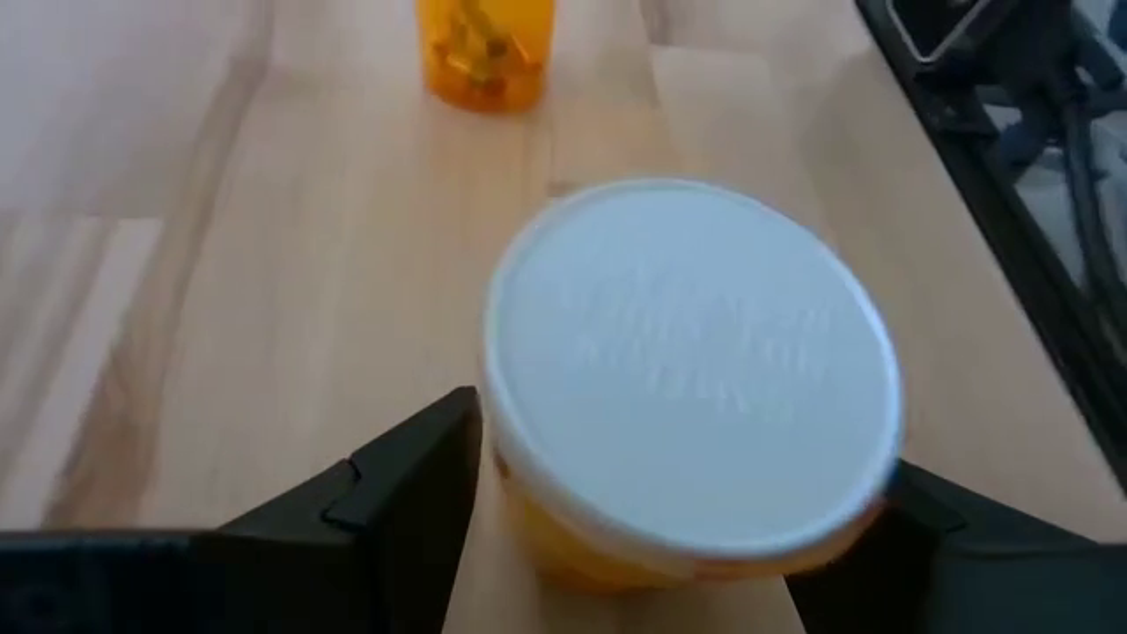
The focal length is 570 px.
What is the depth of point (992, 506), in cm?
6.5
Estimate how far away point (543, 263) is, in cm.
6.9
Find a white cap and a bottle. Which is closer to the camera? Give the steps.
White cap: pixel (694, 375), depth ~ 6.3 cm
Bottle: pixel (483, 36), depth ~ 15.8 cm
Depths: 6.3 < 15.8
Answer: white cap
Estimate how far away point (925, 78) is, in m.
0.207
